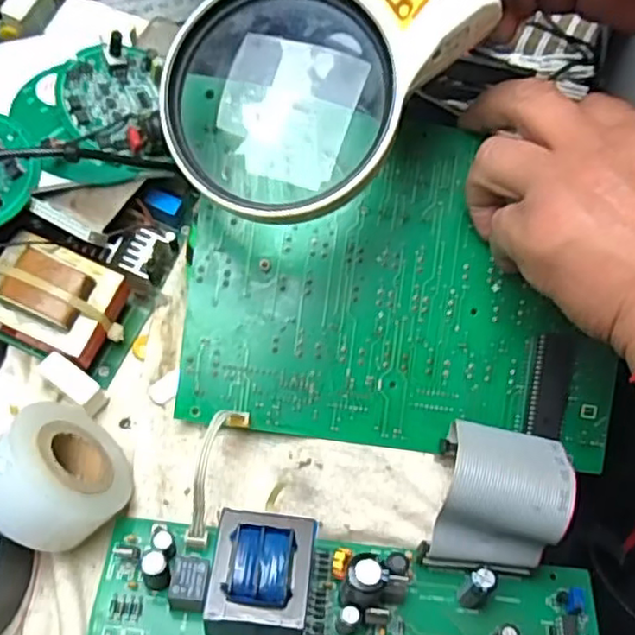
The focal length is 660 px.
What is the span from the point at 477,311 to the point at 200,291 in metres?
0.138

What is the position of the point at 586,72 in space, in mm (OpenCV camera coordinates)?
(172, -149, 451)

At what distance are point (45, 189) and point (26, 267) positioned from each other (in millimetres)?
41

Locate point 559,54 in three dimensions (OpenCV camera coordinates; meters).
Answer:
(0.154, -0.159, 0.452)

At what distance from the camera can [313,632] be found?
26.8cm

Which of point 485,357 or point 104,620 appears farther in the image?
point 485,357

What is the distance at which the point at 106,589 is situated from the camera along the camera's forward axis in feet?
0.894

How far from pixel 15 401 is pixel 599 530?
344 millimetres

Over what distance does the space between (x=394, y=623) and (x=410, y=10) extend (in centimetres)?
25.2

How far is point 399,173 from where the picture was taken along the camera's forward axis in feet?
1.114

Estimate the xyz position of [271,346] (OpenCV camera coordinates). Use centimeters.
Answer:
(-2.2, 1.8, 32.5)

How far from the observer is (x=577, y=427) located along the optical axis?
0.327 m

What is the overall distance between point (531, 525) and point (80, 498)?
190mm

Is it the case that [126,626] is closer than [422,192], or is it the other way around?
[126,626]

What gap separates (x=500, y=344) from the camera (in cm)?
33.1

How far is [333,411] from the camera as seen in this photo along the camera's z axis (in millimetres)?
321

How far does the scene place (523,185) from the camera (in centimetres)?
28.1

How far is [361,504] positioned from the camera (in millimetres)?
304

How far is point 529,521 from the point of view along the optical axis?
0.260m

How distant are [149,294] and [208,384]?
0.069 meters
